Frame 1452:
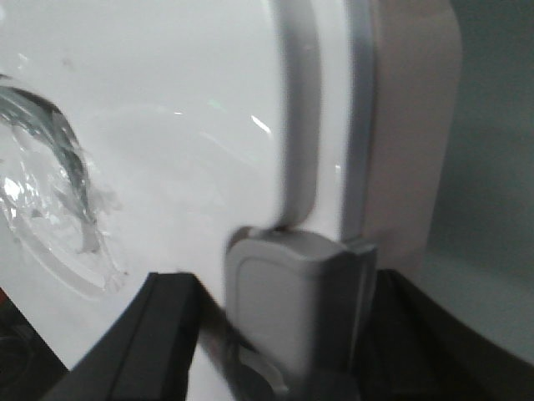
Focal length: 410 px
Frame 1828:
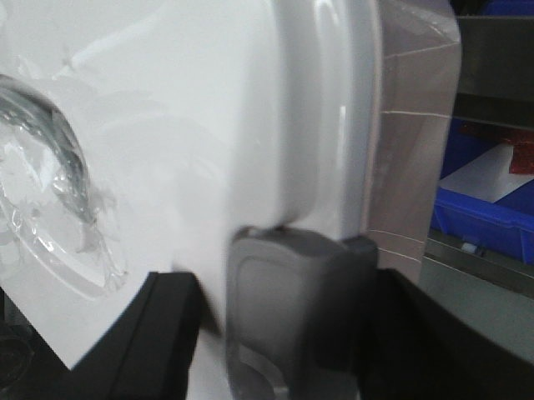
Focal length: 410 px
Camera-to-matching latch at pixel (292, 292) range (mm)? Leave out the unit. 82
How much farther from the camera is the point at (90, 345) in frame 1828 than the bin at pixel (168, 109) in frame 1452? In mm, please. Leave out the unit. 103
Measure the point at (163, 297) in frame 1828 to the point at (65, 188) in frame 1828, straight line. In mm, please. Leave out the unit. 77
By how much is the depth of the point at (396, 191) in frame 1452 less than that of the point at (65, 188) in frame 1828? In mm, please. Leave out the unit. 58
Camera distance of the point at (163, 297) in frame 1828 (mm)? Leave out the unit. 94
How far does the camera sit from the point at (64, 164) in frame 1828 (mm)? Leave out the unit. 143
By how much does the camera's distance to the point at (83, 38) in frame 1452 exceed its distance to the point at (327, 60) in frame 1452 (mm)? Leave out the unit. 38
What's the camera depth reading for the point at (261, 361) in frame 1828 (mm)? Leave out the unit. 97
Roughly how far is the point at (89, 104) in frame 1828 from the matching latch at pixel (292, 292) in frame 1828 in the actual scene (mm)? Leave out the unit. 85
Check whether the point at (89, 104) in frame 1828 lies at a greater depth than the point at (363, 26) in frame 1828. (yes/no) yes
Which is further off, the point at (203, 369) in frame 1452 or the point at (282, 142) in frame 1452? point at (203, 369) in frame 1452
